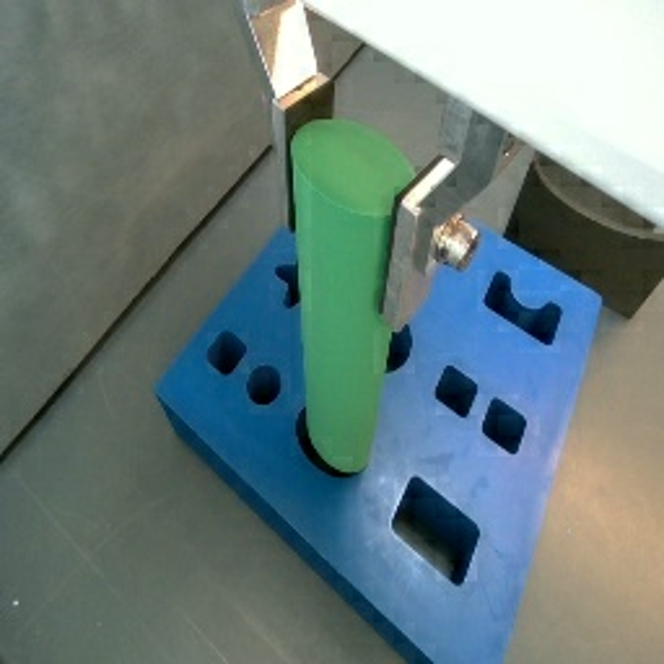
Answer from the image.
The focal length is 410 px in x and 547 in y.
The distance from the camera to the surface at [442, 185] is 4.4 inches.
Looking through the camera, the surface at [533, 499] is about 9.1 inches away.
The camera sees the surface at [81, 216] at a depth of 12.7 inches.
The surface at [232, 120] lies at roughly 16.3 inches from the camera.
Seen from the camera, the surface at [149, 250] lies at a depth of 14.1 inches.
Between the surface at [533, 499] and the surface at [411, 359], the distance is 3.7 inches.
